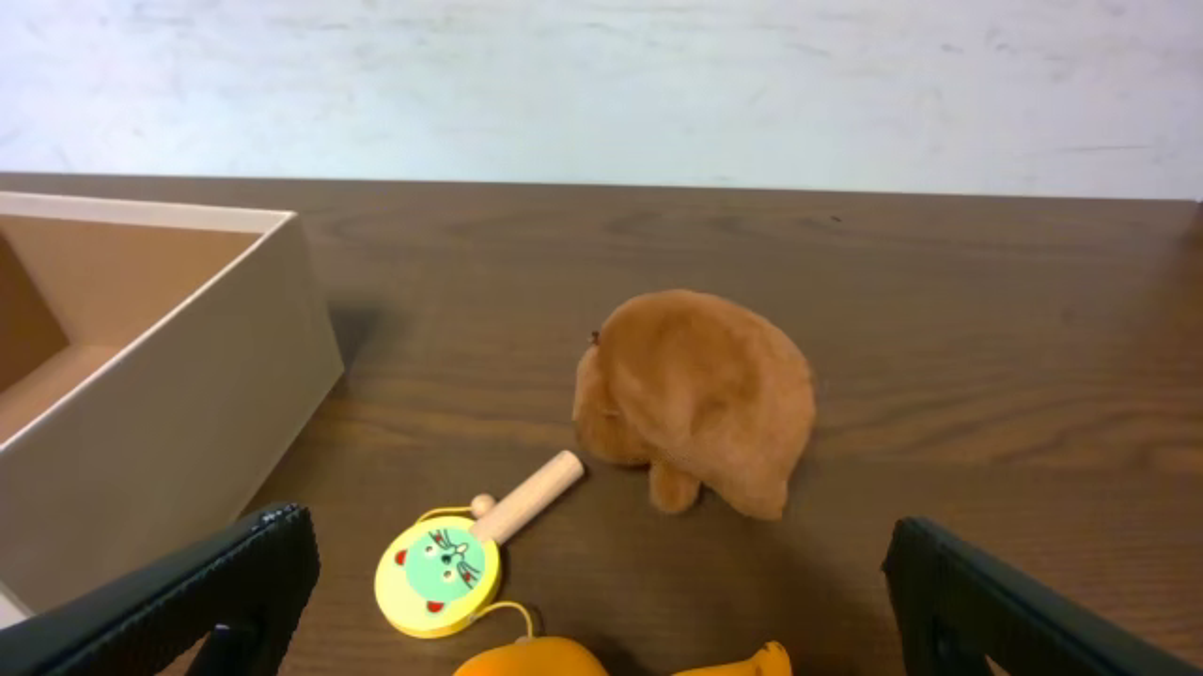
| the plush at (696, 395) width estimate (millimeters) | 105 |
